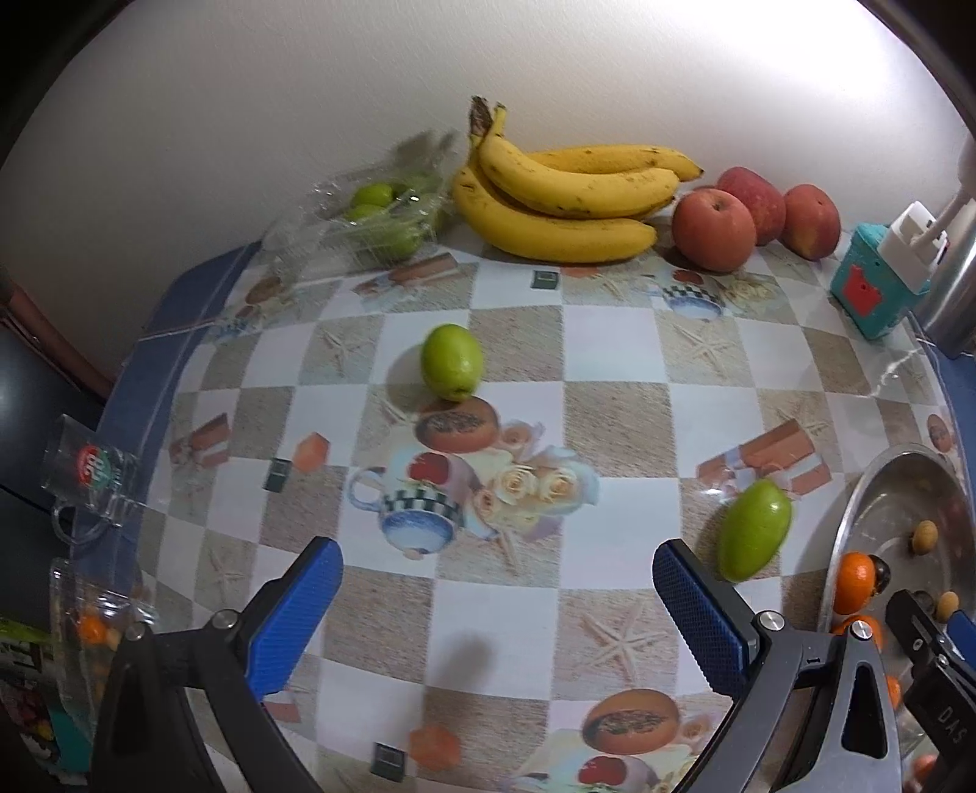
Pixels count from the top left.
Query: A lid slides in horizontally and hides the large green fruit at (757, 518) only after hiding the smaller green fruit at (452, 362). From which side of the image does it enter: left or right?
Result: left
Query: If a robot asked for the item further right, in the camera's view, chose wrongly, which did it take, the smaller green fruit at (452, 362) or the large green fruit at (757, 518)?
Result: the smaller green fruit
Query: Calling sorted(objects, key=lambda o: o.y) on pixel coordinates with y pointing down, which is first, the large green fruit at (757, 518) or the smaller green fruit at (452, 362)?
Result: the smaller green fruit
